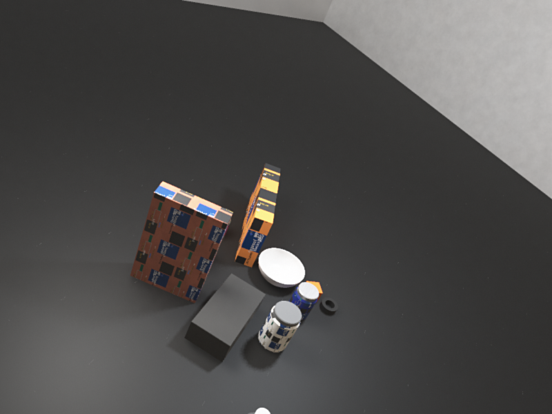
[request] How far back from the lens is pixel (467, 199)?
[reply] 8.5 feet
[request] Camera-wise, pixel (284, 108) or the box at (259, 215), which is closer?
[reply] The box at (259, 215)
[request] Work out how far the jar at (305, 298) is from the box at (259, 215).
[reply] 0.9 feet
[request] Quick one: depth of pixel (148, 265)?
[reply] 4.5 feet
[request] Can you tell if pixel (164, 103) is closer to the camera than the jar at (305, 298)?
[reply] No
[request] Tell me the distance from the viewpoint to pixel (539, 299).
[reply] 6.9 feet
